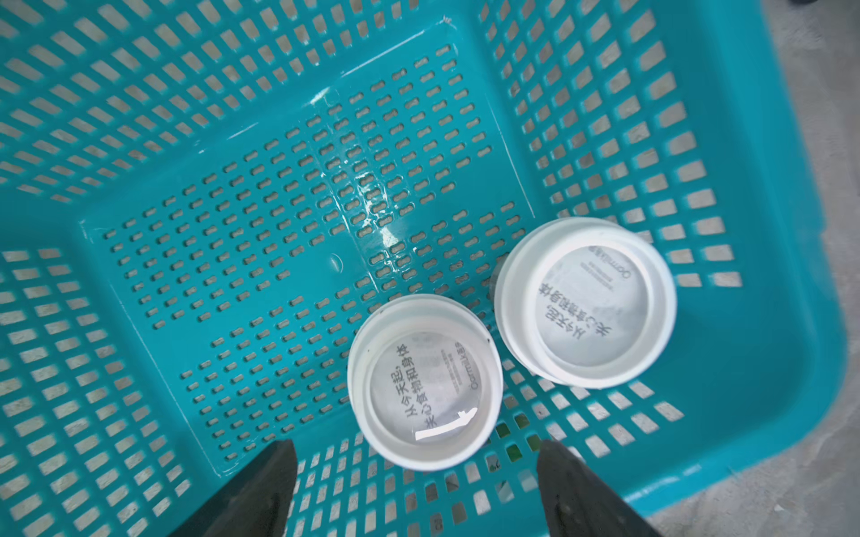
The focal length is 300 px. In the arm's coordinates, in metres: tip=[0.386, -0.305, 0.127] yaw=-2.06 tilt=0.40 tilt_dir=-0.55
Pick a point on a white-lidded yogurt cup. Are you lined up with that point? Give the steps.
White-lidded yogurt cup: pixel (425, 368)
Spot straight below the gripper: (417, 395)
Error right in the image: about 0.004 m
Error up in the image: about 0.012 m
Image right, in the arm's axes = (cos(yaw), sin(yaw)) = (cos(-2.06), sin(-2.06)) = (-0.470, -0.883)
Image up, in the arm's axes = (-sin(yaw), cos(yaw)) = (0.883, -0.470)
Move = error right * image right + error up * image up = 0.004 * (-0.470, -0.883) + 0.012 * (0.883, -0.470) = (0.009, -0.009) m
New position = tip + move = (0.386, -0.305) + (0.009, -0.009) = (0.395, -0.314) m
Distance to move = sqrt(0.009^2 + (-0.009)^2) = 0.013 m
Lined up (within 0.02 m)? 0.013 < 0.02, so yes
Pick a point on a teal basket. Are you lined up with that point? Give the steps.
Teal basket: pixel (267, 164)
Spot straight below the gripper: (417, 395)
Error right in the image: about -0.093 m
Error up in the image: about 0.113 m
Image right, in the arm's axes = (cos(yaw), sin(yaw)) = (cos(-2.06), sin(-2.06)) = (-0.470, -0.883)
Image up, in the arm's axes = (-sin(yaw), cos(yaw)) = (0.883, -0.470)
Move = error right * image right + error up * image up = -0.093 * (-0.470, -0.883) + 0.113 * (0.883, -0.470) = (0.143, 0.029) m
New position = tip + move = (0.386, -0.305) + (0.143, 0.029) = (0.529, -0.276) m
Distance to move = sqrt(0.143^2 + 0.029^2) = 0.146 m
Lined up (within 0.02 m)? 0.146 >= 0.02, so no
